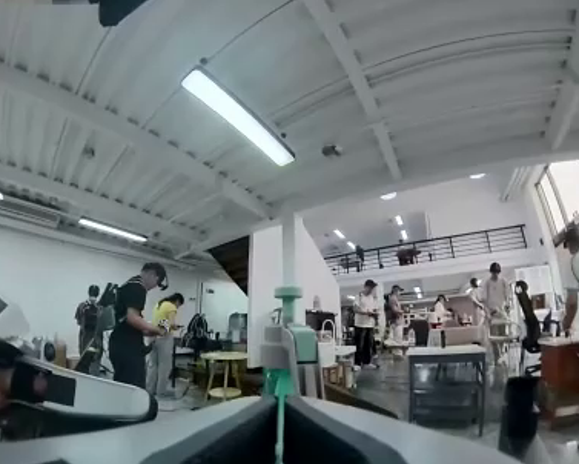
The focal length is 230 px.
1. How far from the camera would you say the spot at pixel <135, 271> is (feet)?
Around 14.5 feet.
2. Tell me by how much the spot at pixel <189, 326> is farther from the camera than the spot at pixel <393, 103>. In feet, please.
About 4.3 feet.
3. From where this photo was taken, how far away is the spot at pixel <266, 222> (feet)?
Roughly 12.1 feet from the viewpoint.
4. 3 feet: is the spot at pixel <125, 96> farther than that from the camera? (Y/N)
Y
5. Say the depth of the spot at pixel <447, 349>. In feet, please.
Roughly 5.9 feet from the viewpoint.
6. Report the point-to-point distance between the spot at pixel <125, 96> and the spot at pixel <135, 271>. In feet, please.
About 12.7 feet.
